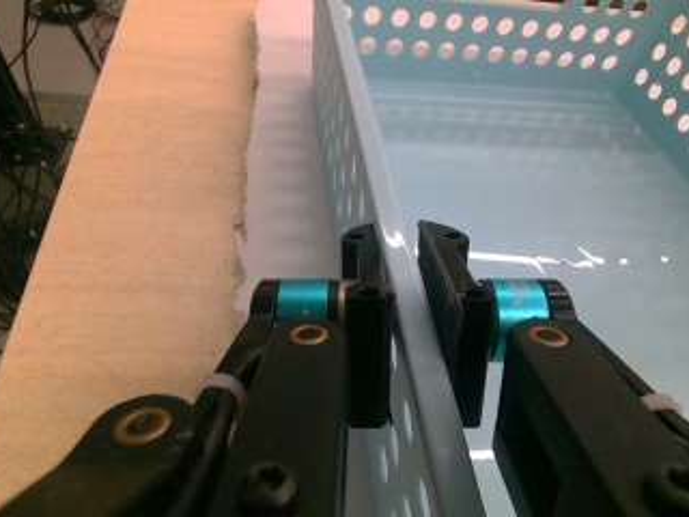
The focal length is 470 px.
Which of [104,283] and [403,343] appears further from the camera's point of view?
[104,283]

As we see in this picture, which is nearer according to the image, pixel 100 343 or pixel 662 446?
pixel 662 446

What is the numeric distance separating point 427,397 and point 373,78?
0.236 m

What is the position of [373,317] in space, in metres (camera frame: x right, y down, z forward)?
(0.005, 0.010, 0.082)

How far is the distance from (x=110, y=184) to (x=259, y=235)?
8.4 centimetres

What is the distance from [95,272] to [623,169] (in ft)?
0.879

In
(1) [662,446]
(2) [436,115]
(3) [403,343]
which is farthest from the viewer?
(2) [436,115]

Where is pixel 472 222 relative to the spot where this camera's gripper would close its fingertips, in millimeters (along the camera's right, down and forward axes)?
(47, -24, 104)

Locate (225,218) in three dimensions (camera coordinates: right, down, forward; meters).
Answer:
(-0.055, -0.018, 0.218)

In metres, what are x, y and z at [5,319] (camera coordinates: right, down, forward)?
(-0.637, 0.116, 0.894)

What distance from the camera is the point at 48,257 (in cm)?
19.7

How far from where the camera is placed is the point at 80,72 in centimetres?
139.9

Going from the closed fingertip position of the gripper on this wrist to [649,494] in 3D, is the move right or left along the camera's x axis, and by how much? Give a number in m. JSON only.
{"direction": "right", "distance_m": 0.016}

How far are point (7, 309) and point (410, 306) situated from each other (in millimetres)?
1046

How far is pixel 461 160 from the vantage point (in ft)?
0.799

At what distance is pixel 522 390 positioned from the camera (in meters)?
0.067

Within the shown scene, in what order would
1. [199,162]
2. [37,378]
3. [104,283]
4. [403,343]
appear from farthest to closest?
[199,162] > [104,283] > [37,378] > [403,343]

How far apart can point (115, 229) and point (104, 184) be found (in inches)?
1.19

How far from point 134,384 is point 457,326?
0.432 ft

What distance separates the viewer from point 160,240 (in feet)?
0.680

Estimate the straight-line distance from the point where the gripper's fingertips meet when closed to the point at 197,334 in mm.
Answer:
98

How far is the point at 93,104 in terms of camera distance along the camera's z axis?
0.849 ft

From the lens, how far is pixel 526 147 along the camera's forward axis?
0.255 meters

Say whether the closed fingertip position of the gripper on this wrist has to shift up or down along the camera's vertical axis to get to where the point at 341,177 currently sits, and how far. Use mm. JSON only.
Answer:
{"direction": "up", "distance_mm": 37}

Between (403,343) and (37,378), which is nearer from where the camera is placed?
(403,343)

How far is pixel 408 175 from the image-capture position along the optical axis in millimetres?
233

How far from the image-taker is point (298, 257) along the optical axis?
0.193m
